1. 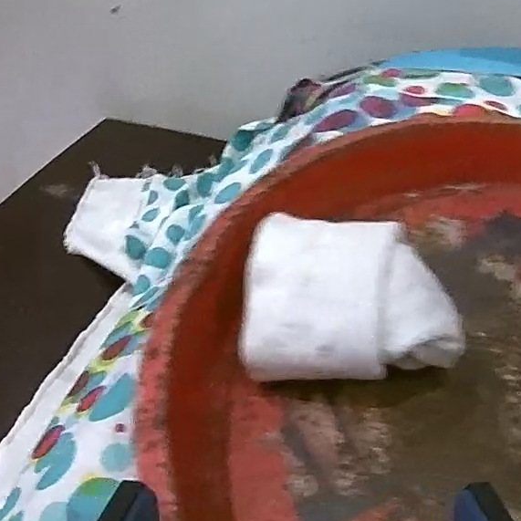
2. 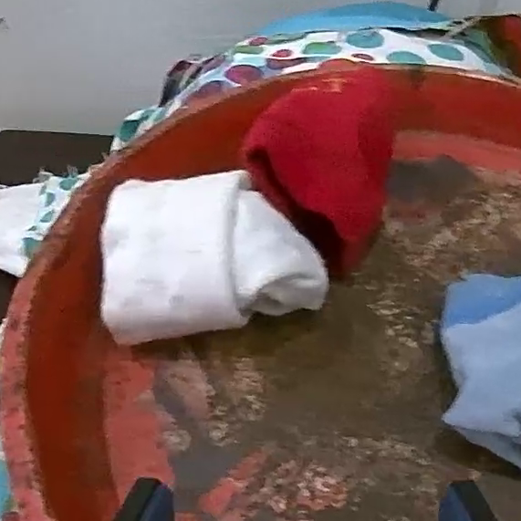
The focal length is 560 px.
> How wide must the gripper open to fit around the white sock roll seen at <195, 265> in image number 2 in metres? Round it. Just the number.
0.07
